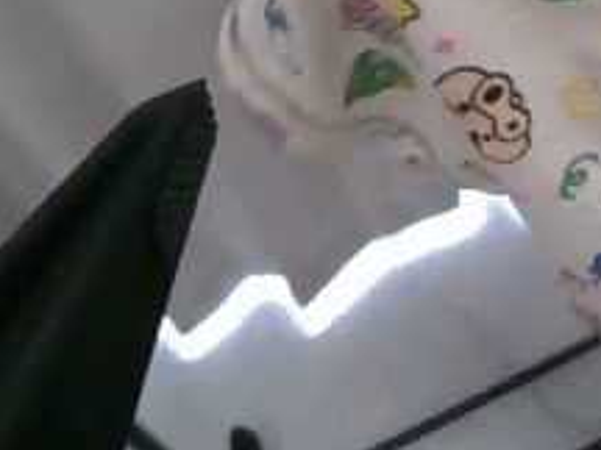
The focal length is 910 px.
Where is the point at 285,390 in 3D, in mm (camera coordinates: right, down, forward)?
(-14, 248, 1426)

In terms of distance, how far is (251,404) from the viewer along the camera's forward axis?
1.428 meters

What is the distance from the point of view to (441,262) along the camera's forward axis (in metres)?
1.463

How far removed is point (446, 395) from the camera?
1.341 metres

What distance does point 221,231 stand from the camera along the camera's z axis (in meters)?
1.355

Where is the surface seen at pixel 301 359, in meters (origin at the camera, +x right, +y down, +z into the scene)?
(0.011, 0.206, 1.443)

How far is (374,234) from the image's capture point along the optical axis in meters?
1.421

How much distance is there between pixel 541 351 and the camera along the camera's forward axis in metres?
1.331

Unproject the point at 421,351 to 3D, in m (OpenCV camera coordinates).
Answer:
(0.189, 0.193, 1.392)

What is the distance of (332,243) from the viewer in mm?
1399

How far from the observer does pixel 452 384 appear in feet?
4.416

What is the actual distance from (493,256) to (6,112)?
29.03 inches

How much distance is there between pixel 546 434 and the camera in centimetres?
125.9
